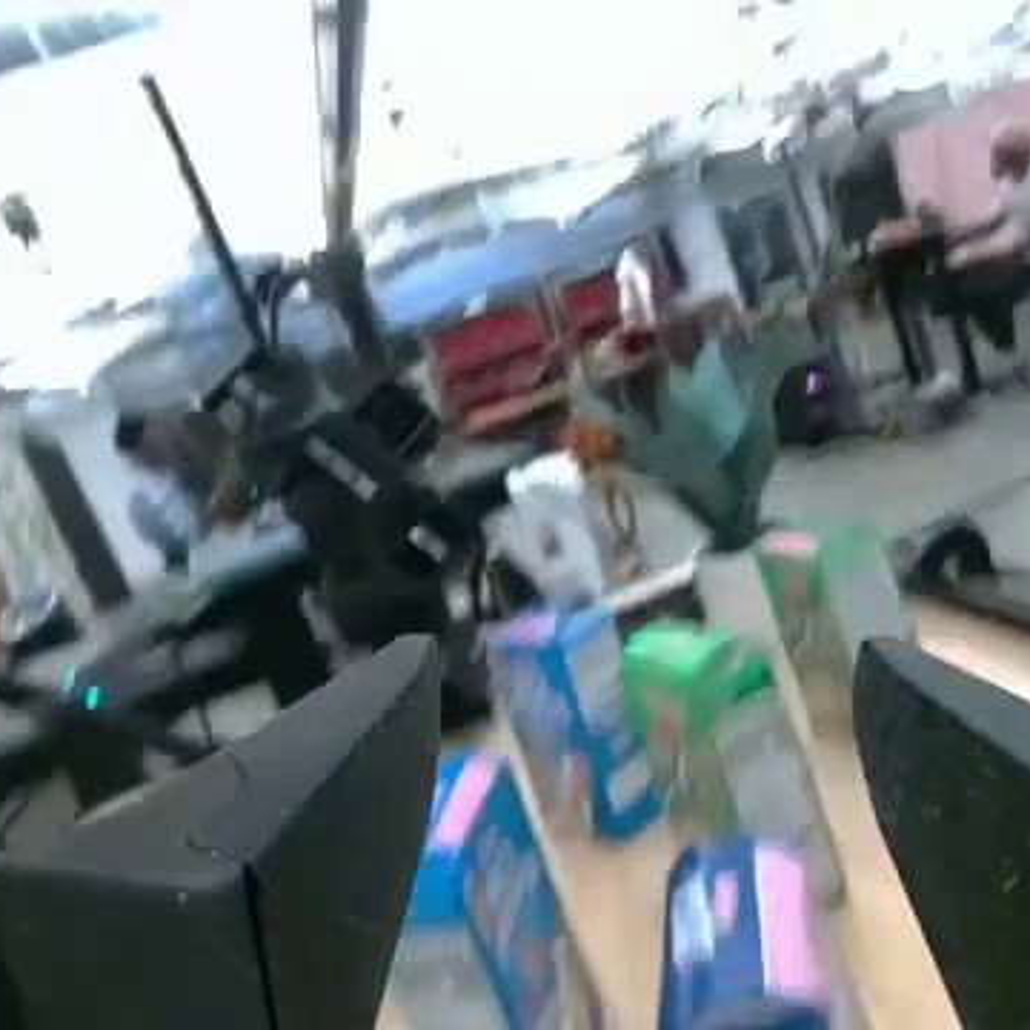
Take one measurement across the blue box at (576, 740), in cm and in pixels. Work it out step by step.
Real span ≈ 13.0 cm
Edges: (543, 613), (602, 837)
Span in pixels = √((602 - 543)² + (837 - 613)²) = 232 px
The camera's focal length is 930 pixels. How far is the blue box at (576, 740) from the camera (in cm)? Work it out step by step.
Depth = focal length × real span / span in pixels = 930 × 13.0 / 232 = 52.1 cm
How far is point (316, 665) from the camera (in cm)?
121.0
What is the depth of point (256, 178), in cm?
411.1
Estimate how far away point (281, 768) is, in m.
0.072
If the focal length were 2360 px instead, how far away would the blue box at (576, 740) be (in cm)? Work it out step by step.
Depth = focal length × real span / span in pixels = 2360 × 13.0 / 232 = 132.2 cm
